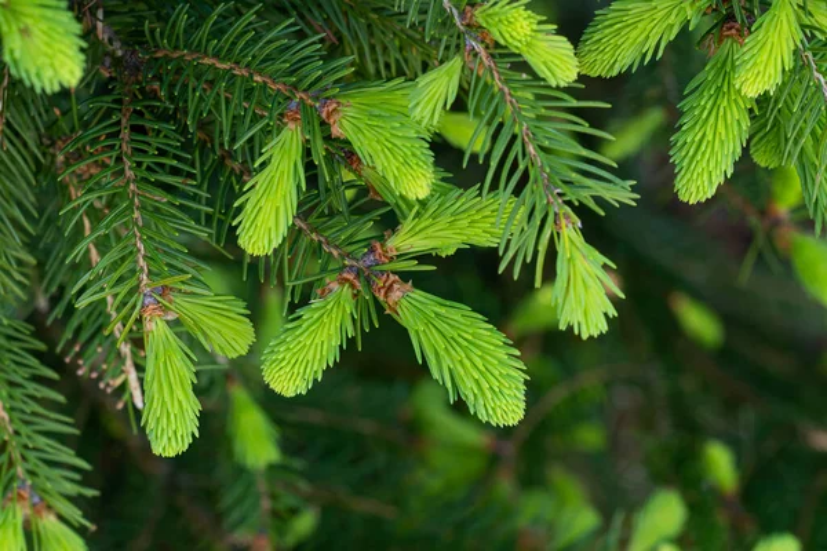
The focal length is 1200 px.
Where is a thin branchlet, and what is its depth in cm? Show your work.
Location: (134, 190)
Edge pixels: (126, 88), (145, 292)
Apparent span = √((145 − 126)² + (292 − 88)²) = 205 px
Real span ≈ 4.8 cm
Depth = focal length × real span ÷ apparent span = 1200 × 4.8 ÷ 205 = 28.1 cm
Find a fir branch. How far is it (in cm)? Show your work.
Location: (113, 316)
Edge pixels: (69, 175), (138, 407)
Apparent span = √((138 − 69)² + (407 − 175)²) = 242 px
Real span ≈ 6.3 cm
Depth = focal length × real span ÷ apparent span = 1200 × 6.3 ÷ 242 = 31.2 cm
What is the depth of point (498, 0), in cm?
26.4
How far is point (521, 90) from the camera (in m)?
0.271
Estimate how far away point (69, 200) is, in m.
0.307
